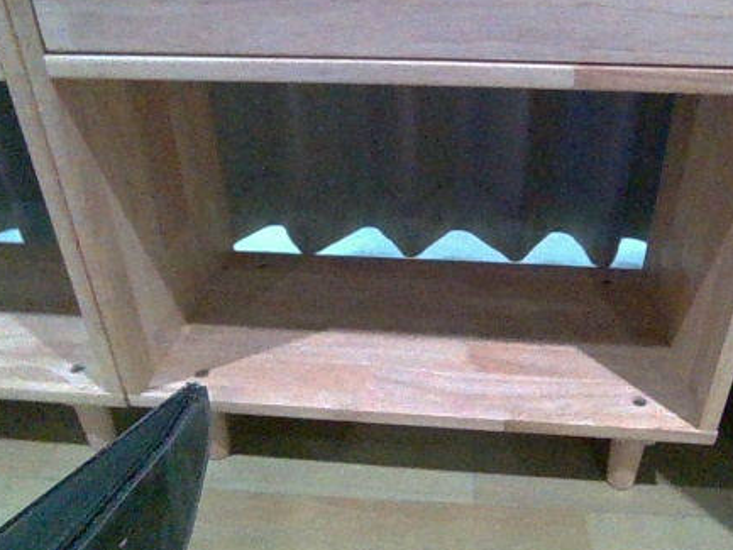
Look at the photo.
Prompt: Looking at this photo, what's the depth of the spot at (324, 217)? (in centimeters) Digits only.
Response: 90.6

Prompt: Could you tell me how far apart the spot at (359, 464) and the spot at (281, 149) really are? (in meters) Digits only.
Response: 0.397

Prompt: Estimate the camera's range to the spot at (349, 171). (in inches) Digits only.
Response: 34.0

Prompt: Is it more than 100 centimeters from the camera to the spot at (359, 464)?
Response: Nope.

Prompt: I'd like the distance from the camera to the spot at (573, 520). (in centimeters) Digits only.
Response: 71.5

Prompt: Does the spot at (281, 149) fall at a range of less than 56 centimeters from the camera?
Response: Nope.

